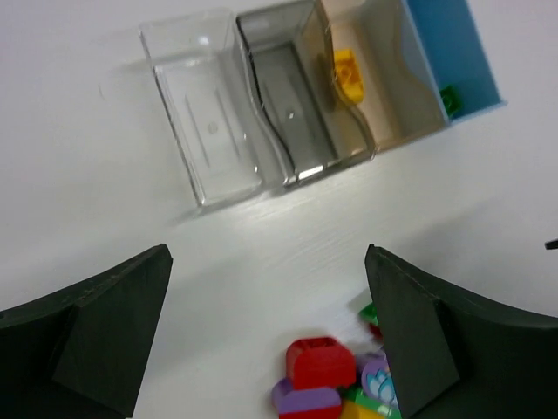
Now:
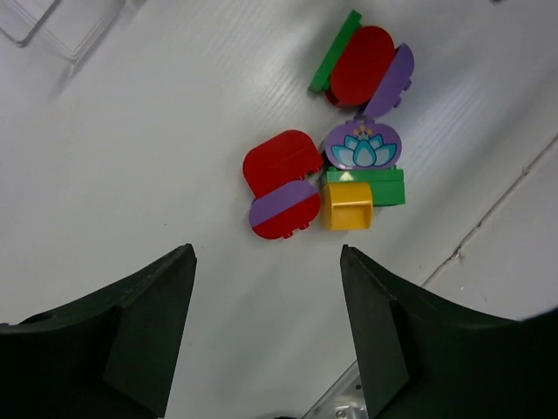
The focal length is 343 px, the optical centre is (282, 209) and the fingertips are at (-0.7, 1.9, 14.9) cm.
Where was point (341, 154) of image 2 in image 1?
[371, 383]
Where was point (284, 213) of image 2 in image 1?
[308, 412]
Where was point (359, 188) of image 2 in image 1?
out of view
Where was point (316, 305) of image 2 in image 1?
out of view
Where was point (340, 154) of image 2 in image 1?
[370, 383]
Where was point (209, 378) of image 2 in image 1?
out of view
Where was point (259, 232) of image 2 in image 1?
out of view
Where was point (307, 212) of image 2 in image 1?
[325, 418]
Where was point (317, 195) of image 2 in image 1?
[339, 407]
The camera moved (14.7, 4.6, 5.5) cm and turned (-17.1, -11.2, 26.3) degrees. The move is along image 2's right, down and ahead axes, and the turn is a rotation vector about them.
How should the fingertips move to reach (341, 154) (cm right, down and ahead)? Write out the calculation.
In image 1: (371, 383)
Lens distortion: small
Corrected for the turn = (371, 383) rotated by (17.1, 11.2, -26.3) degrees = (482, 210)
Shift in x = 482 − 341 = 141 px
Pixels from centre = 482 − 282 = 200 px
Depth = (focal length × move right − pixels from centre × move ahead) ÷ shift = (343 × 14.7 − 200 × 5.5) ÷ 141 = (5042.1 − 1100) ÷ 141 = 3942.1 ÷ 141 = 28.0 cm
Right of the camera = (x − centre x) × depth ÷ focal length = (341 − 282) × 28.0 ÷ 343 = 4.8 cm
Down from the camera = (y − centre y) × depth ÷ focal length = (154 − 209) × 28.0 ÷ 343 = -4.5 cm
From the fingertips = (right, down, depth) − fingertips = (4.8, -4.5, 28.0) − (-0.7, 1.9, 14.9) = (5.5, -6.4, 13.1) cm
Would closing now pinch that exact spot? no
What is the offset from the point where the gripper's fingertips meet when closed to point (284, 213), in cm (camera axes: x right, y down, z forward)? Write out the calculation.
In image 1: (308, 412)
Lens distortion: small
Corrected for the turn = (308, 412) rotated by (17.1, 11.2, -26.3) degrees = (430, 257)
Shift in x = 430 − 284 = 146 px
Pixels from centre = 430 − 282 = 148 px
Depth = (focal length × move right − pixels from centre × move ahead) ÷ shift = (343 × 14.7 − 148 × 5.5) ÷ 146 = (5042.1 − 814) ÷ 146 = 4228.1 ÷ 146 = 29.0 cm
Right of the camera = (x − centre x) × depth ÷ focal length = (284 − 282) × 29.0 ÷ 343 = 0.2 cm
Down from the camera = (y − centre y) × depth ÷ focal length = (213 − 209) × 29.0 ÷ 343 = 0.3 cm
From the fingertips = (right, down, depth) − fingertips = (0.2, 0.3, 29.0) − (-0.7, 1.9, 14.9) = (0.9, -1.6, 14.1) cm
Would closing now pinch that exact spot? no
